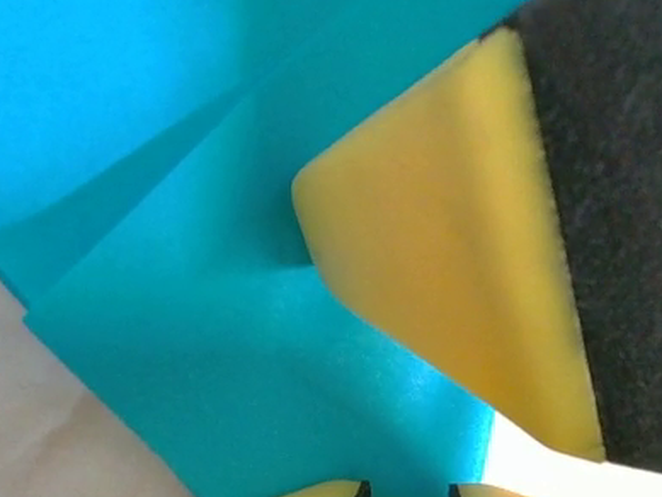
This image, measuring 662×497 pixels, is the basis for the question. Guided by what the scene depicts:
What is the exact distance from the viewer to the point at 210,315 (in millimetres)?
79

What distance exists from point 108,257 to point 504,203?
4.4 centimetres

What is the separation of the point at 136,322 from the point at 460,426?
4.9cm

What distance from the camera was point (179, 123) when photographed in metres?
0.075

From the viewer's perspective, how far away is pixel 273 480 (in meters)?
0.086

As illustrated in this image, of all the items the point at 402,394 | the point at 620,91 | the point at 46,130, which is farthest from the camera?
the point at 402,394

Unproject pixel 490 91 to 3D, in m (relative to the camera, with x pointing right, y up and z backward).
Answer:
(0.011, 0.011, -0.045)

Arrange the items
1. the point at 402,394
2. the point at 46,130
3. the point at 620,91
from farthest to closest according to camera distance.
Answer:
the point at 402,394, the point at 46,130, the point at 620,91

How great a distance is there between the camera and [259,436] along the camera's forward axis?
0.277ft

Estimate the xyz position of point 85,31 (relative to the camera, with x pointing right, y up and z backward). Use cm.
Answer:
(-2.4, 2.1, -7.0)

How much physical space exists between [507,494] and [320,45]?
60 millimetres

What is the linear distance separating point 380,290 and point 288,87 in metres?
0.028

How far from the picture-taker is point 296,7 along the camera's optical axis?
80 millimetres

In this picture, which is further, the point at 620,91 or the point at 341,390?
the point at 341,390

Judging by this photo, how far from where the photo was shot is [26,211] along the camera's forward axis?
0.228ft

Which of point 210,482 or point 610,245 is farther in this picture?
point 210,482

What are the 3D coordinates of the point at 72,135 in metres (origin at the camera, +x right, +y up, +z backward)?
(-0.026, 0.011, -0.070)

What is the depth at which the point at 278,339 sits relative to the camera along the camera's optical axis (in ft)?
0.274

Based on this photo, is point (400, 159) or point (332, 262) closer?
point (400, 159)

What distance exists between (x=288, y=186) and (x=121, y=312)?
2.4 centimetres

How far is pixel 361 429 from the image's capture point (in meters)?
0.091

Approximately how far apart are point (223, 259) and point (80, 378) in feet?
0.065

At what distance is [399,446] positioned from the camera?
0.094 meters
